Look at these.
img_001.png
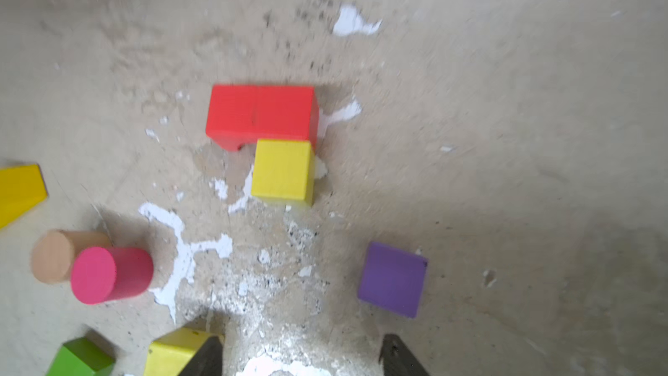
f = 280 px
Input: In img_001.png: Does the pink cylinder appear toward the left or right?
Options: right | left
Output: left
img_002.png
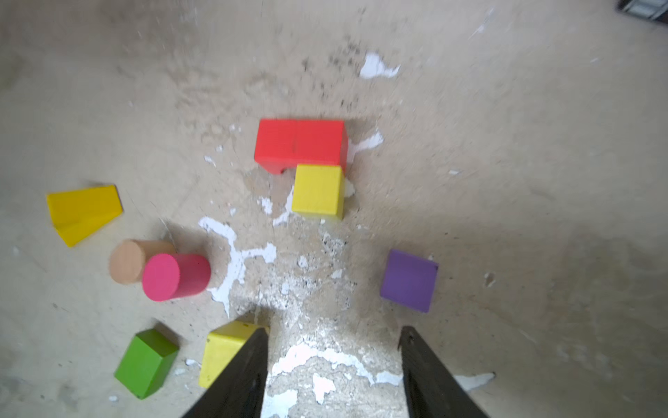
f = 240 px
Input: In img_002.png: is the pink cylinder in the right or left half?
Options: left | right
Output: left
